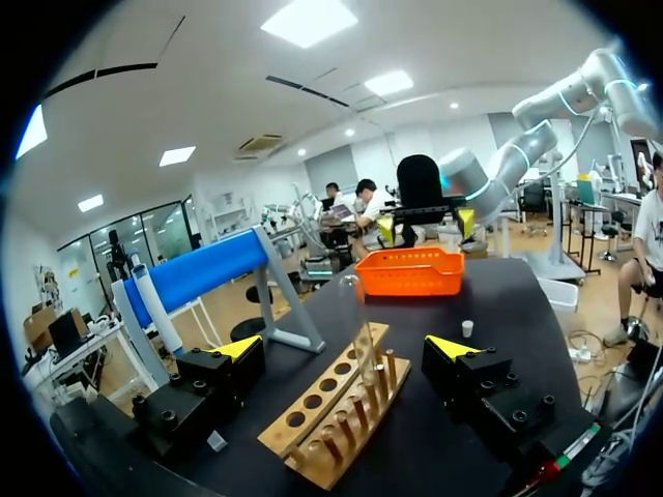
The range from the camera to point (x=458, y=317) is 1.4 feet.
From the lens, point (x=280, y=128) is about 10.9 feet away.
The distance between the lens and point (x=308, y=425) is 0.6 feet.
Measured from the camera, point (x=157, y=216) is 13.1 feet away.
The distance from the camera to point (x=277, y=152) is 14.1 feet.
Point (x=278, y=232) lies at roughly 11.7 feet from the camera.
